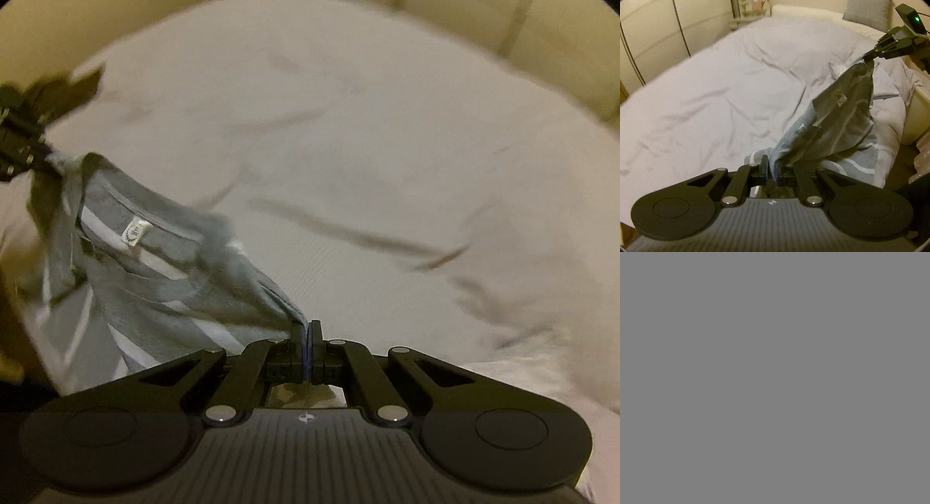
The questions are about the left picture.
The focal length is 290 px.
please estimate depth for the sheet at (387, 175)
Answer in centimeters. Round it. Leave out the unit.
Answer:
41
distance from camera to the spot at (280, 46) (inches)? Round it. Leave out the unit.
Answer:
21
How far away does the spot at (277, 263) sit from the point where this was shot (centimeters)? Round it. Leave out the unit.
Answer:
34
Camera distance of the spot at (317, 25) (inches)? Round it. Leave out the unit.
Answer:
24
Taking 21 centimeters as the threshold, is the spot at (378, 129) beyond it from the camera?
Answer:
Yep.
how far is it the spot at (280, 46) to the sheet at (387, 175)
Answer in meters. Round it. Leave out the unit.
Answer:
0.45
